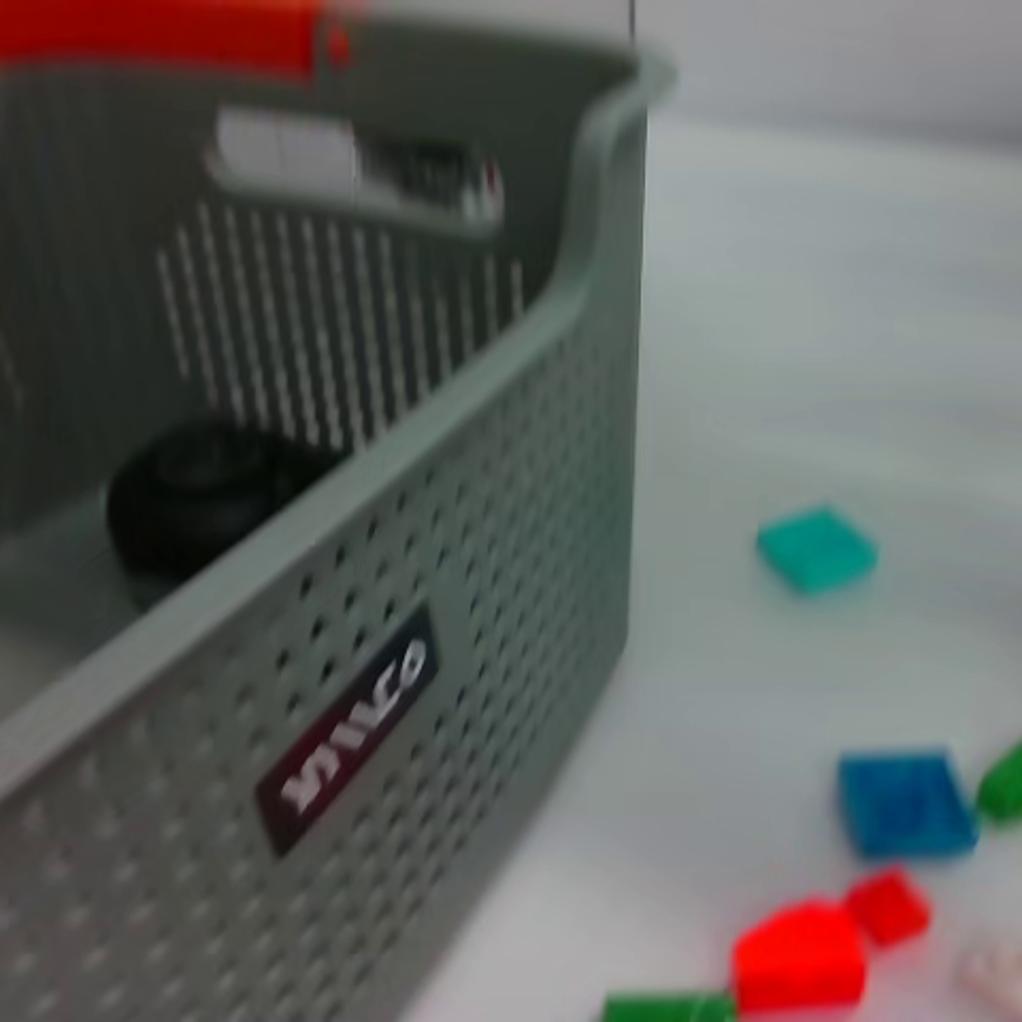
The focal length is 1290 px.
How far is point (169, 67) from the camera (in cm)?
42.0
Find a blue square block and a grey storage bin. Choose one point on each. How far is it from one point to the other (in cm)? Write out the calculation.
Blue square block: pixel (903, 808), depth ≈ 36.0 cm
Grey storage bin: pixel (397, 654), depth ≈ 26.6 cm
Gap in the image plane ≈ 13.5 cm
Depth gap = 36.0 - 26.6 = 9.4 cm
Distance = √(gap in the image plane² + depth gap²) = √(13.5² + 9.4²) = 16.5 cm
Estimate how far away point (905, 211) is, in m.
0.763
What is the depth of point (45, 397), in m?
0.468
